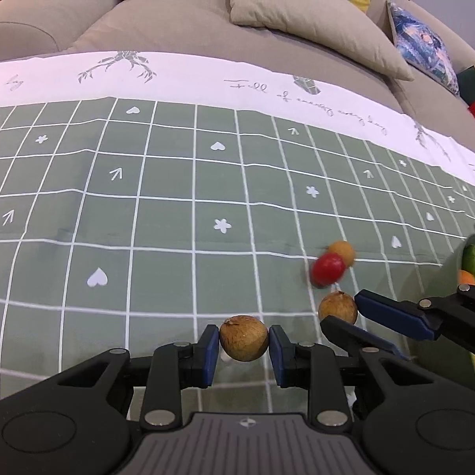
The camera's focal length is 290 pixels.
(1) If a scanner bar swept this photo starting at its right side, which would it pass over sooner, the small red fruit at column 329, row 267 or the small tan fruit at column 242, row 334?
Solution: The small red fruit
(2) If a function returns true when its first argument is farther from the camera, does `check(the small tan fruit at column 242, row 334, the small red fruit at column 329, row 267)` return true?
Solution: No
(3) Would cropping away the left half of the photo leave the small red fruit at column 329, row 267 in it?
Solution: Yes
